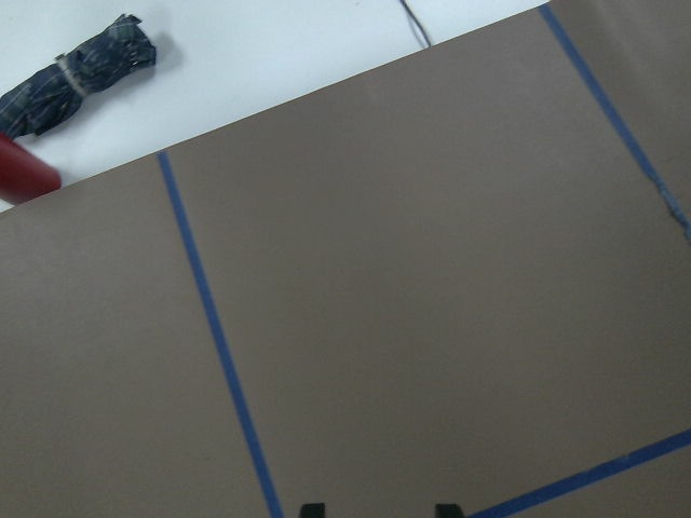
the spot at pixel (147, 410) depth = 42.1cm
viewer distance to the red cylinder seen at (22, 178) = 52.6cm
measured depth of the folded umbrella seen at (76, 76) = 59.1cm
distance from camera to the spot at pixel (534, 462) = 38.4cm
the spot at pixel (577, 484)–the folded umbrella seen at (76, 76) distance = 66.2cm
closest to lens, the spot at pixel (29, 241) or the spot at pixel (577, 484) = the spot at pixel (577, 484)
